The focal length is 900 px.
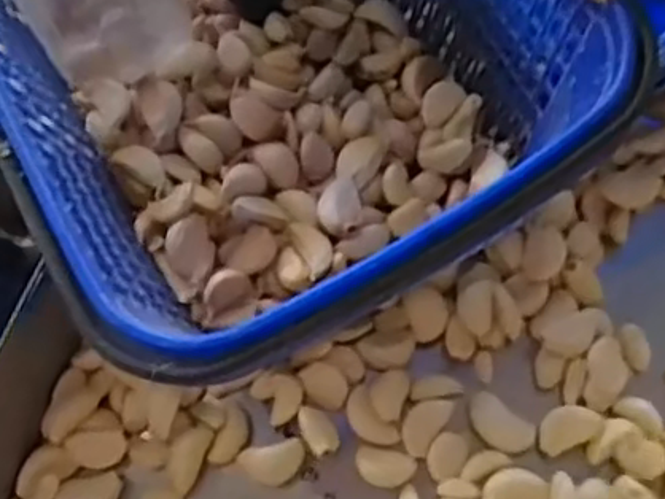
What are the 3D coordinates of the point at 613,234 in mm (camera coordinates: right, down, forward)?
(153, -9, 497)

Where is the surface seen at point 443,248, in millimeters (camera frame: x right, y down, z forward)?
(38, -1, 317)

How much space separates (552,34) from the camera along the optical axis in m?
0.38

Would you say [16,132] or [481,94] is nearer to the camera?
[16,132]

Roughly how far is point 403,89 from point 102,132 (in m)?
0.16

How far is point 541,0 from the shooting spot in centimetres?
37.6

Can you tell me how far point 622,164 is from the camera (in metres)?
0.50

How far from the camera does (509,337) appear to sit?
0.47 metres

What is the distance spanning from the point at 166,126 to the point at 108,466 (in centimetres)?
17.6

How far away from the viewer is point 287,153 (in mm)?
458

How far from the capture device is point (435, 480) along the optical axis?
1.482ft

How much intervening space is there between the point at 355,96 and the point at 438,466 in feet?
0.64

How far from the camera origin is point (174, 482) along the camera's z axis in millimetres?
453

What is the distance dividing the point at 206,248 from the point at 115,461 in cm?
12.4

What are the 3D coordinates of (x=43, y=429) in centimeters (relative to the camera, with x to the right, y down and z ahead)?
(-14.8, 9.1, 46.3)

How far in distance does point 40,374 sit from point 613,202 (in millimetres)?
319

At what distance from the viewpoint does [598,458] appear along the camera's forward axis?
451 mm

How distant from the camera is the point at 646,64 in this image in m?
0.33

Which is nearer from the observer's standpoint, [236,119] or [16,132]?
[16,132]

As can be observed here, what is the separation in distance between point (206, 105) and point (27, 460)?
7.99 inches
